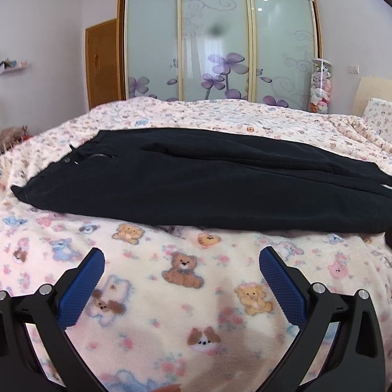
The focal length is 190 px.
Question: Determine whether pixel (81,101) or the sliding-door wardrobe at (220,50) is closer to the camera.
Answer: the sliding-door wardrobe at (220,50)

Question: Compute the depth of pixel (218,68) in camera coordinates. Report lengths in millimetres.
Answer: approximately 1825 mm

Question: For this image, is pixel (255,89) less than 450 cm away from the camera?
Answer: yes

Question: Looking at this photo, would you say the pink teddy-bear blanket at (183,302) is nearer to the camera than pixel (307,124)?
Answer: yes

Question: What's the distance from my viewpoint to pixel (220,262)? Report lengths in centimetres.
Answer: approximately 16.4 cm

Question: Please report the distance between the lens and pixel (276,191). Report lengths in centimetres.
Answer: approximately 25.4 cm

